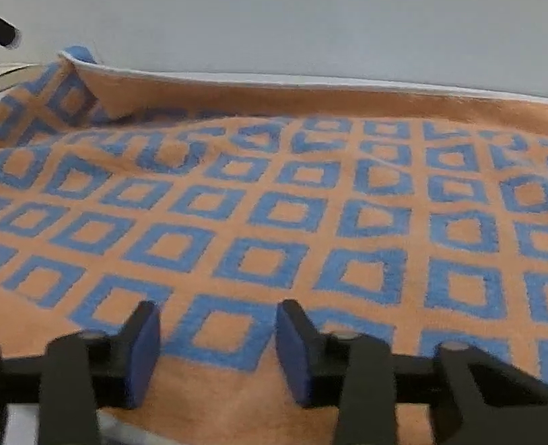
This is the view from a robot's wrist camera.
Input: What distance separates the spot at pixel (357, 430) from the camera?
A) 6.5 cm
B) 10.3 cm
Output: A
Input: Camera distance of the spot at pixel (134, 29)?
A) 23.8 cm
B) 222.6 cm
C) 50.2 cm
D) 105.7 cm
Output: C
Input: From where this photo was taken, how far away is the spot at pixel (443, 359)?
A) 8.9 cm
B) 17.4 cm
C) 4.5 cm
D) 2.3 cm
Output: A
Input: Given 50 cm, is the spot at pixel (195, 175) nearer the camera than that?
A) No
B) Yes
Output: B
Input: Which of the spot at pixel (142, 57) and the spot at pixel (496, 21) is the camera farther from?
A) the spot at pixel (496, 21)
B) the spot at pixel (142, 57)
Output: B
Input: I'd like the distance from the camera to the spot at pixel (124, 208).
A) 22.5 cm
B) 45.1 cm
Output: A
